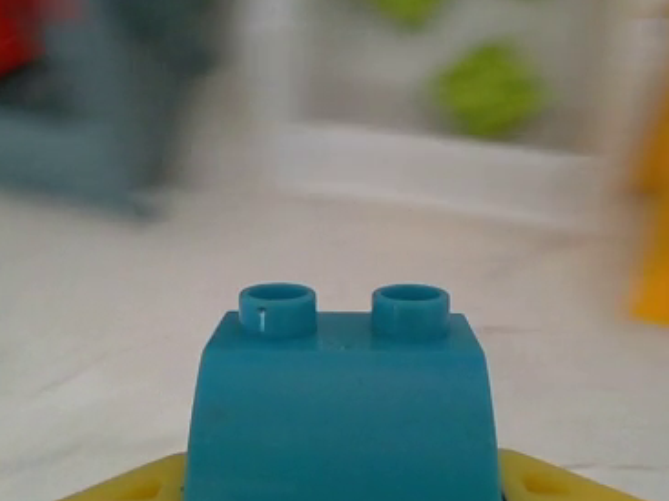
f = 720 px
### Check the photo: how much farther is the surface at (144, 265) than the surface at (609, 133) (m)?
Relative to the surface at (609, 133), the surface at (144, 265) is further back by 0.080 m.

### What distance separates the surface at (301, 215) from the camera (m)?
Relative to the camera, the surface at (301, 215) sits at a depth of 0.288 m.

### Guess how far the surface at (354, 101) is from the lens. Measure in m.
The camera is separated from the surface at (354, 101) by 0.289 m.

